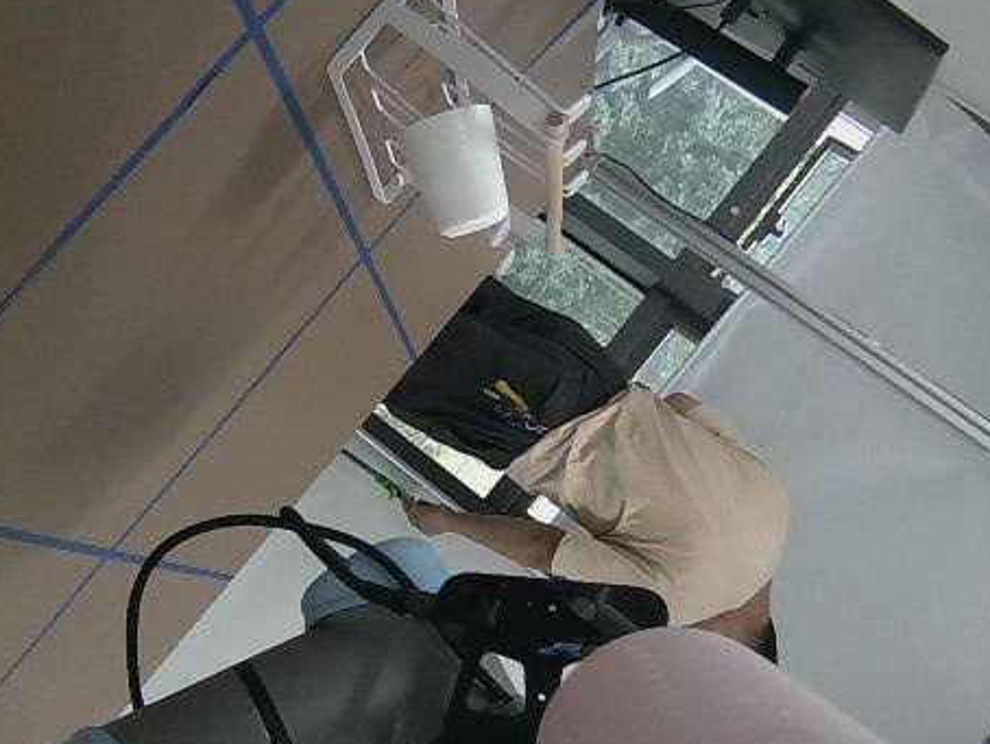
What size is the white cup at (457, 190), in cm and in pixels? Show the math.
Actual size ≈ 8.8 cm
Edges: (442, 114), (466, 234)
Apparent size = sqrt((466 - 442)^2 + (234 - 114)^2) = 122 px
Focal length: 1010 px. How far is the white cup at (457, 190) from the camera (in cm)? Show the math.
Distance from the camera = focal length * actual size / apparent size = 1010 * 8.8 / 122 = 72.9 cm
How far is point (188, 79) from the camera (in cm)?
64.0
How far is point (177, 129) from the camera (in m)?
0.663
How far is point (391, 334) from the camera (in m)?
1.272
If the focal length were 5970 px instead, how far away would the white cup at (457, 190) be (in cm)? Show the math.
Distance from the camera = focal length * actual size / apparent size = 5970 * 8.8 / 122 = 430.6 cm
